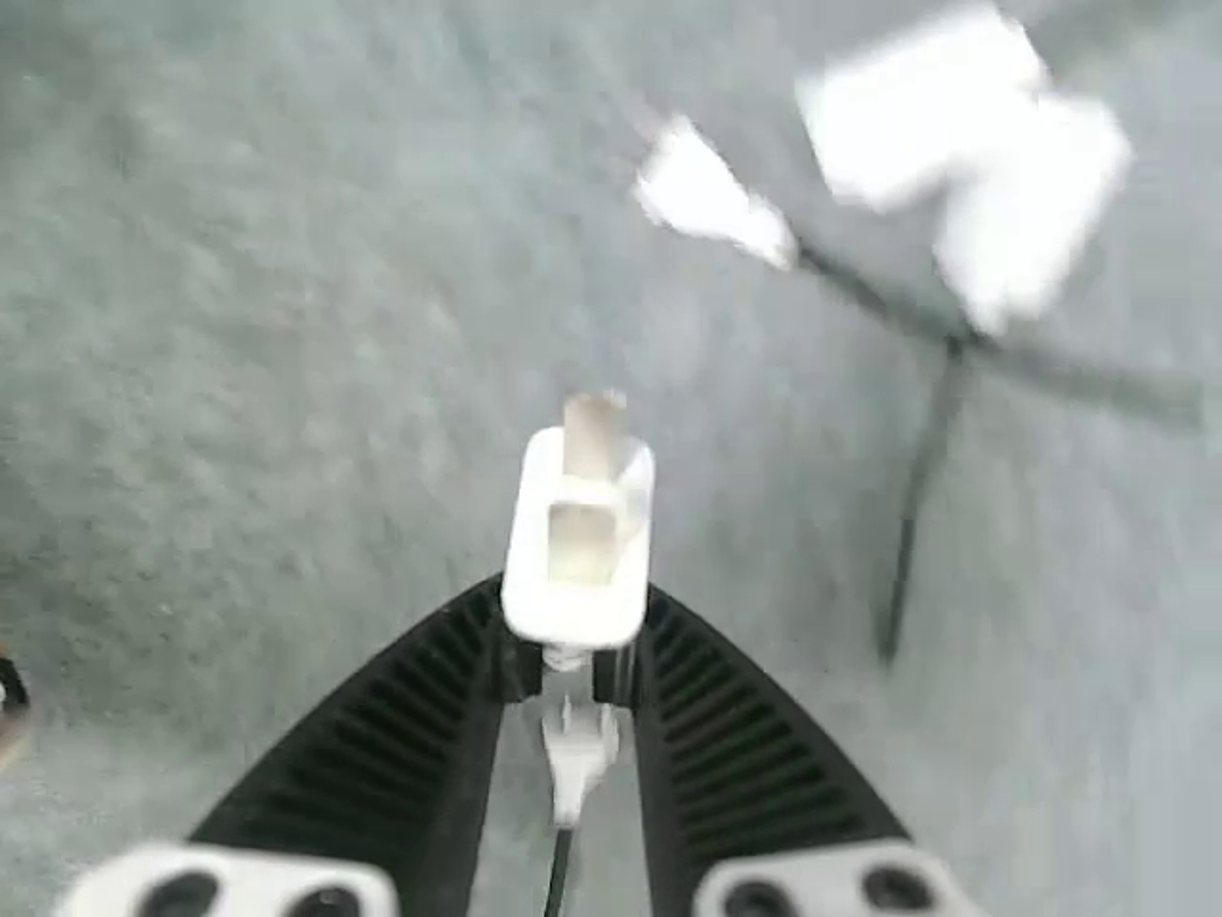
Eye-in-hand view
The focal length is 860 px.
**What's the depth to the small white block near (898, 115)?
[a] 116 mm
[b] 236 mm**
b

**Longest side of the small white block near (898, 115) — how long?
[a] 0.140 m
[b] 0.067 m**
b

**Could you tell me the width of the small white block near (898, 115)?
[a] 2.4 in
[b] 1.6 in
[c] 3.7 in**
b

